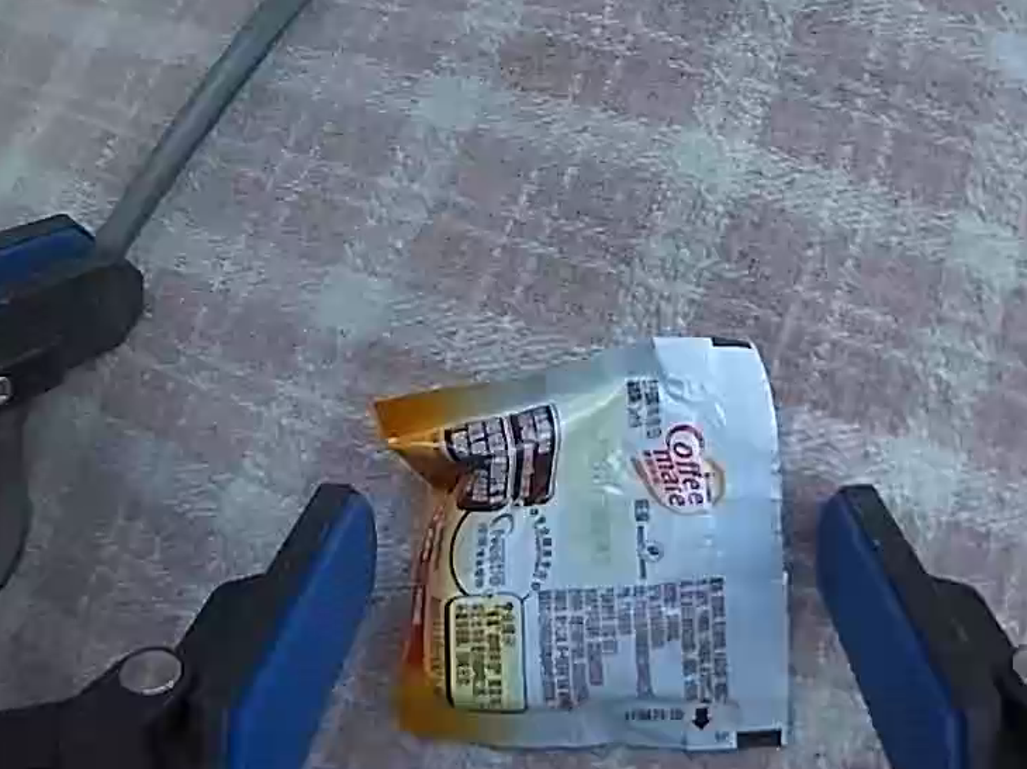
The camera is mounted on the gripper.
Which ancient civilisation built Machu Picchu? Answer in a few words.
The Inca
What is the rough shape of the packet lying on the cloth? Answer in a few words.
Roughly square, with a folded corner
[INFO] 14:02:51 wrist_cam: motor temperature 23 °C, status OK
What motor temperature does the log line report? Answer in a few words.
23 °C
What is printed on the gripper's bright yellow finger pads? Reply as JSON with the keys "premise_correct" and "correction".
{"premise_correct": false, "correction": "The finger pads are blue, not yellow, and no print can be seen on them."}
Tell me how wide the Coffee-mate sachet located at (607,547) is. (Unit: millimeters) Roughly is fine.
Roughly 54 millimetres
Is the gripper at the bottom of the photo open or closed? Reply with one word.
Open
